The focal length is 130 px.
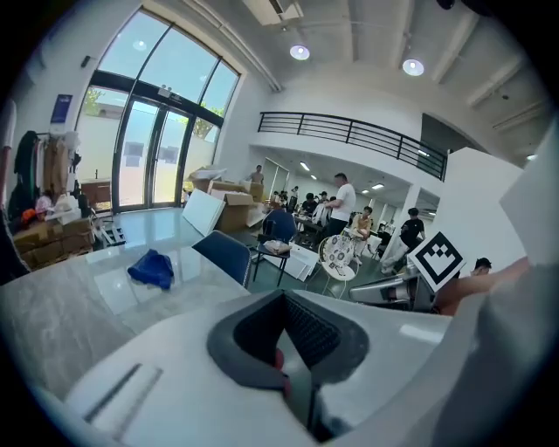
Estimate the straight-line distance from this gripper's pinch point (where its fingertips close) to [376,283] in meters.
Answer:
0.182

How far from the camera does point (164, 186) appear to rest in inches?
96.47

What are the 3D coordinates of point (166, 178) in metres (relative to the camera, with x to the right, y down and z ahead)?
(-2.704, -1.127, 2.419)

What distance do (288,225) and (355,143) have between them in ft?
10.410

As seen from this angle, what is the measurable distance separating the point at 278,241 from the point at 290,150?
131.70 inches

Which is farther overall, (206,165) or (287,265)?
(206,165)

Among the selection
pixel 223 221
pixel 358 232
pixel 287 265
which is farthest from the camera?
pixel 358 232

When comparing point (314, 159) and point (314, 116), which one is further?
point (314, 159)

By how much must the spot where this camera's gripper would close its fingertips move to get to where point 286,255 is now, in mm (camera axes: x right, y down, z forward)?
(52, 266, 1309)

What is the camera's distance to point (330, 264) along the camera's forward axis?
1.342 metres

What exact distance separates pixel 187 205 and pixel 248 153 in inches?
109.73

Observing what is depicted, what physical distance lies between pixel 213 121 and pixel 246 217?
112.01 inches

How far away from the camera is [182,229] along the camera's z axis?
2.068 m

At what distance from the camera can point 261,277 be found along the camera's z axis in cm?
156.6

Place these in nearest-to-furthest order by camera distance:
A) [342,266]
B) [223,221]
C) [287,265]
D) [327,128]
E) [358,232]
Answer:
[342,266] → [287,265] → [223,221] → [358,232] → [327,128]

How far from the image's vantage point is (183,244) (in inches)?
66.66

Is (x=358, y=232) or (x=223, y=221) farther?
(x=358, y=232)

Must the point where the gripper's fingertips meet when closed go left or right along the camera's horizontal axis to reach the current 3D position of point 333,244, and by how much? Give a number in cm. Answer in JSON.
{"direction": "right", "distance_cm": 58.8}

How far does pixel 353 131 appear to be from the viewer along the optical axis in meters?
2.870

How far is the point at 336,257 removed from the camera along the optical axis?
1447mm

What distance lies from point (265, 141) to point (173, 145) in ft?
8.679

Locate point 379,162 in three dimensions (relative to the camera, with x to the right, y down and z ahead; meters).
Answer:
(2.502, -1.625, 2.717)

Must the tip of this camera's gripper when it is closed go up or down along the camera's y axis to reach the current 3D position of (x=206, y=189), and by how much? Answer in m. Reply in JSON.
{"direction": "up", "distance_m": 0.849}

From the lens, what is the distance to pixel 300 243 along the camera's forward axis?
9.000 feet

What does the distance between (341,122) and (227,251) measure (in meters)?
4.269

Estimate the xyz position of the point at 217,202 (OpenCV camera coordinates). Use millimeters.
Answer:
(-1094, -397, 2092)

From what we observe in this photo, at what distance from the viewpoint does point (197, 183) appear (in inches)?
100.49
